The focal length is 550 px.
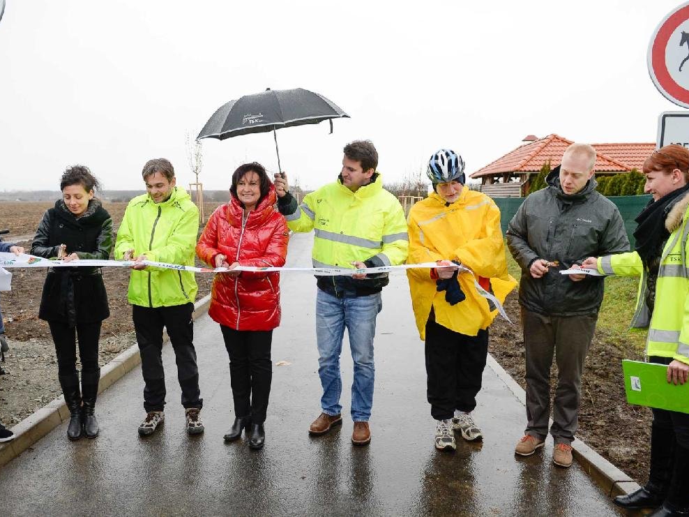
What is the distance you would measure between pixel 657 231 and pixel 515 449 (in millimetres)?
2004

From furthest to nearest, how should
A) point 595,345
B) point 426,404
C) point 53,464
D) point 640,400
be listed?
1. point 595,345
2. point 426,404
3. point 53,464
4. point 640,400

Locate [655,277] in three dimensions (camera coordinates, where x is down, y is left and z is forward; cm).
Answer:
(11, -191, 343)

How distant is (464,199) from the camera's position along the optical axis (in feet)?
13.7

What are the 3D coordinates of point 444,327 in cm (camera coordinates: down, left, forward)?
(53, -77, 428)

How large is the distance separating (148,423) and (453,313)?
265 centimetres

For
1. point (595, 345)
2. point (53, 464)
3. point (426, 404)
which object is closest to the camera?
point (53, 464)

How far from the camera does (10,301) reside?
358 inches

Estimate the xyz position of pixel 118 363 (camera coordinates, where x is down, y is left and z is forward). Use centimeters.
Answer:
(115, 249, 597)

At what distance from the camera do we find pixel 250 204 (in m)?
4.24

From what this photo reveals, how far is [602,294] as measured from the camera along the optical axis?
13.5 feet

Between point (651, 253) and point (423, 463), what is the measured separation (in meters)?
2.15

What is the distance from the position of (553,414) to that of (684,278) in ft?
5.25

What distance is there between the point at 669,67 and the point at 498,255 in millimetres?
2060

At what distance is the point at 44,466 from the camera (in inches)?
155

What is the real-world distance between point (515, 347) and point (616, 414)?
239cm

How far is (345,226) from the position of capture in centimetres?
426

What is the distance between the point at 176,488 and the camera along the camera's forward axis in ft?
12.1

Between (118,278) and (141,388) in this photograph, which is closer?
(141,388)

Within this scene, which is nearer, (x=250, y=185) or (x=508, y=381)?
(x=250, y=185)

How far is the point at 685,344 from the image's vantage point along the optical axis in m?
3.09

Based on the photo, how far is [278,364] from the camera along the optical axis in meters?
6.60

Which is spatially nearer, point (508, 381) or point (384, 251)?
point (384, 251)
